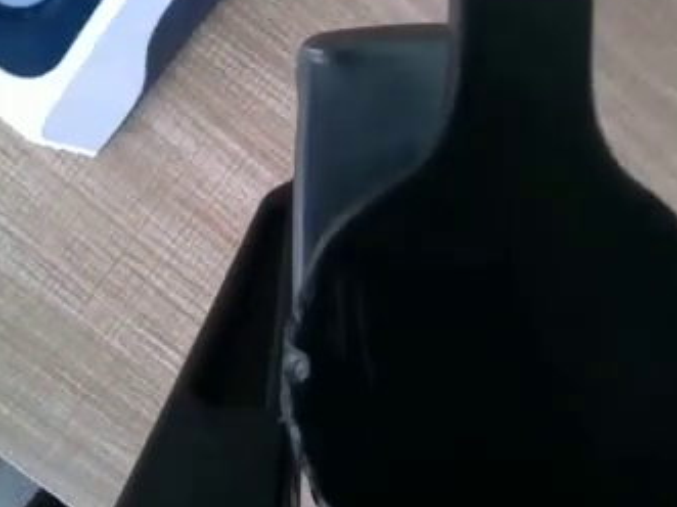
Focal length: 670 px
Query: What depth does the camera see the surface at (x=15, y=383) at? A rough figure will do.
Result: Approx. 0.22 metres.
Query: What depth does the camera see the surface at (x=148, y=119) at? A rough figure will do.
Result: Approx. 0.21 metres.
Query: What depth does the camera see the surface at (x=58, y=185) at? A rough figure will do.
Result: Approx. 0.21 metres.
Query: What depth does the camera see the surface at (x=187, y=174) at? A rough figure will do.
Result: Approx. 0.21 metres.
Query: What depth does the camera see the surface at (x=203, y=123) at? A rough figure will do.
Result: Approx. 0.21 metres.
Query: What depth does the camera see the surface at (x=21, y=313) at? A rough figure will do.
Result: Approx. 0.21 metres.
